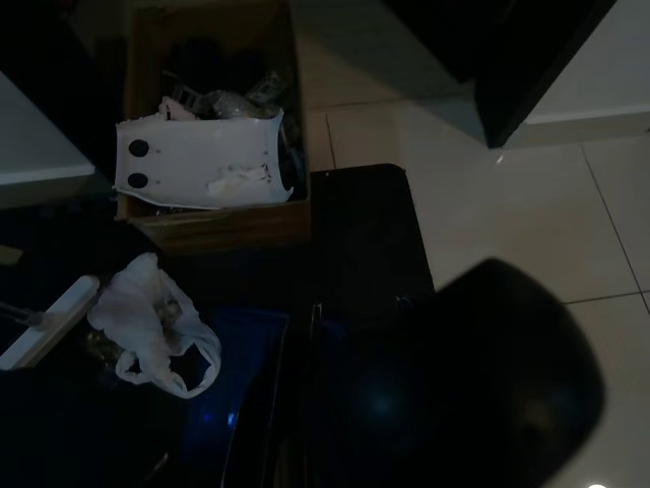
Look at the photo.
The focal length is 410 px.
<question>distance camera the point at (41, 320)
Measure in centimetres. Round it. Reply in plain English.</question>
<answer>I'd estimate 62 cm.</answer>
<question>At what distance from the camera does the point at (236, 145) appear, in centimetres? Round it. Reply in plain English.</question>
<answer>I'd say 71 cm.</answer>
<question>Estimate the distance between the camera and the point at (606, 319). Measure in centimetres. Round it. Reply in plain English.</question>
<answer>Roughly 78 cm from the viewpoint.</answer>
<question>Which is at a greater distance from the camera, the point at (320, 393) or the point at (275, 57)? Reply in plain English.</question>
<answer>The point at (275, 57) is the farther one.</answer>
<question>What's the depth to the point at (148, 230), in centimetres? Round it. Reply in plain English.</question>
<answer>The point at (148, 230) sits about 65 cm away.</answer>
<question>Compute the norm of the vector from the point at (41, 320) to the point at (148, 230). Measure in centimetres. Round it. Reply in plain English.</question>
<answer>21 cm or so.</answer>
